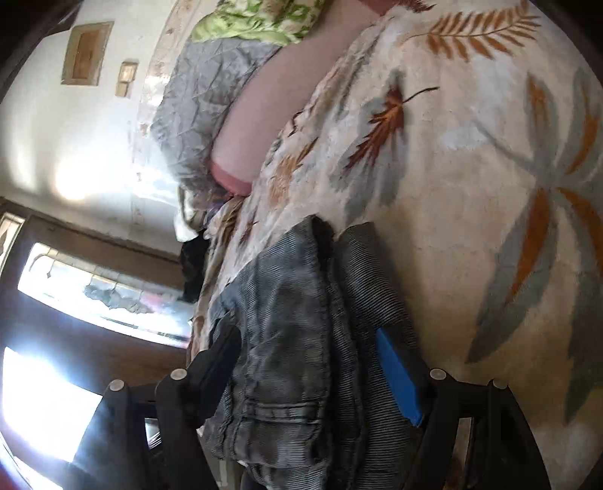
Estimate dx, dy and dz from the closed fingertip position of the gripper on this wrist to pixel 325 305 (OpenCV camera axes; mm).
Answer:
(10, -14, 3)

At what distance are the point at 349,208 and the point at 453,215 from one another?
10.5cm

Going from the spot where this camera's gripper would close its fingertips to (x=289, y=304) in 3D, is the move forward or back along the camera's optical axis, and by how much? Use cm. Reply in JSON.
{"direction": "forward", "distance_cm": 2.1}

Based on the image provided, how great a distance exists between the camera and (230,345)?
0.09 meters

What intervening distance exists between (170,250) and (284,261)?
1.52 metres

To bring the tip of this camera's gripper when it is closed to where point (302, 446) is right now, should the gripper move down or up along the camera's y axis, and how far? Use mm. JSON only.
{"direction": "down", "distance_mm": 58}

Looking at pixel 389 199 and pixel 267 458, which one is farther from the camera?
pixel 389 199

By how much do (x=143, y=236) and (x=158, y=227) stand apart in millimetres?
162

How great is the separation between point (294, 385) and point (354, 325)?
49mm

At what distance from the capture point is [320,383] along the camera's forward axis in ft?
0.37

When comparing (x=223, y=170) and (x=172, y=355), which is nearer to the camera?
(x=223, y=170)

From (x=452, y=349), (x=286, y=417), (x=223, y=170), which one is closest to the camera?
(x=452, y=349)

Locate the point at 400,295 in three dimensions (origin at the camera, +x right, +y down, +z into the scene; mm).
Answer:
(55, 17, 126)

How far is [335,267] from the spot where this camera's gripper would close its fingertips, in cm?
4.3

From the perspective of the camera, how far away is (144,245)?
128.1cm

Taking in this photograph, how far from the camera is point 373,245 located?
0.453ft

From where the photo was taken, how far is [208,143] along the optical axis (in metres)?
0.59

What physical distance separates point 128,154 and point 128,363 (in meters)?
1.11

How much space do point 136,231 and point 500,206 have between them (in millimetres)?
1751

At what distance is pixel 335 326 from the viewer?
12.7 cm

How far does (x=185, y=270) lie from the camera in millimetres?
943

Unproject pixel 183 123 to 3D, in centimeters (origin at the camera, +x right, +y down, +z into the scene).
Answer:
(-36.6, -42.7, 52.3)

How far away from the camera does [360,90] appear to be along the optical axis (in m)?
0.23

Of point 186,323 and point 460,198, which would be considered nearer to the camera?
point 460,198

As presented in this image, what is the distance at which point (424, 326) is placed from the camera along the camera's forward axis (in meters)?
0.10

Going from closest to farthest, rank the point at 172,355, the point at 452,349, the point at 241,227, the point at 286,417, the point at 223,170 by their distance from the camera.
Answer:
1. the point at 452,349
2. the point at 286,417
3. the point at 241,227
4. the point at 223,170
5. the point at 172,355

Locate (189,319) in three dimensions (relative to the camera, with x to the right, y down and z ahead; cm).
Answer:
(-73.5, 33.6, 129.9)
